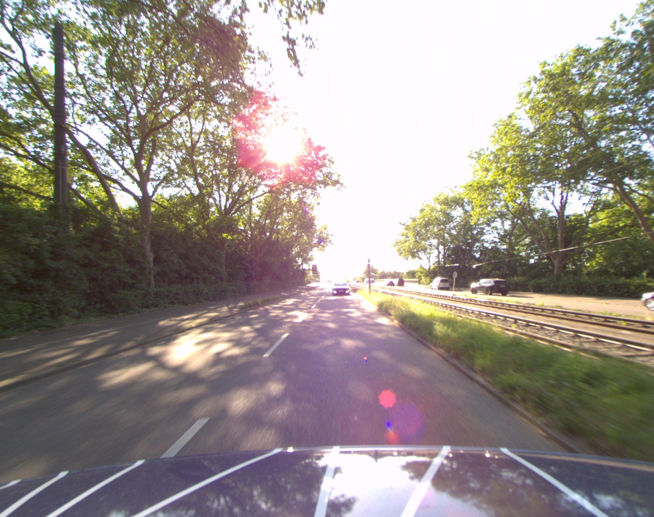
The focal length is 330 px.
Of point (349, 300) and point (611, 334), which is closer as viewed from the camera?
point (611, 334)

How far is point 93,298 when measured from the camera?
46.7 ft

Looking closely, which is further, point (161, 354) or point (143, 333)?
point (143, 333)

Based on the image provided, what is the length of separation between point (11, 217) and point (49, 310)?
10.5ft

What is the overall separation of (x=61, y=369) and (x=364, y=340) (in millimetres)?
6706

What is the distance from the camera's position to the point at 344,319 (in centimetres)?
1327

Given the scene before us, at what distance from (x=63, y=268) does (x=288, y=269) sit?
144ft

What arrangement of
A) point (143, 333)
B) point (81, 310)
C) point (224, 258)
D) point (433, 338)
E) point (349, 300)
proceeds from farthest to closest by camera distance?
1. point (224, 258)
2. point (349, 300)
3. point (81, 310)
4. point (143, 333)
5. point (433, 338)

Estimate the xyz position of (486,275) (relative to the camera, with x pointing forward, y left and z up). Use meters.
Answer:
(45.23, -22.57, -2.44)

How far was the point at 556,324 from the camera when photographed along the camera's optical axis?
9.51m

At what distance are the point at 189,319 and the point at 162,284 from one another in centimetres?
529

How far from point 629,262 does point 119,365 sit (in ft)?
113

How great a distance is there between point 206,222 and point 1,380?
72.6 feet

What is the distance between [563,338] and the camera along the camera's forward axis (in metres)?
8.09

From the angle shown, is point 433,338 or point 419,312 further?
point 419,312

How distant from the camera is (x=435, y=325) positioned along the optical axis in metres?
8.92

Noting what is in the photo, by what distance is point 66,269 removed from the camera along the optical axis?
12.3 metres

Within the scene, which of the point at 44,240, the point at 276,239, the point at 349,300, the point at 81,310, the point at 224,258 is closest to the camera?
the point at 44,240

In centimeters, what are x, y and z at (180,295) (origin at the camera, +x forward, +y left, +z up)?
(1986, 881, -228)

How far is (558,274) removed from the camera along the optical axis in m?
31.4

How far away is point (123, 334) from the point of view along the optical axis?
34.5ft

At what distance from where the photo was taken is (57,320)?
1148 cm

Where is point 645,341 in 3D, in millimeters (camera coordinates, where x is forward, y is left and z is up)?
(6893, -7102, -1828)
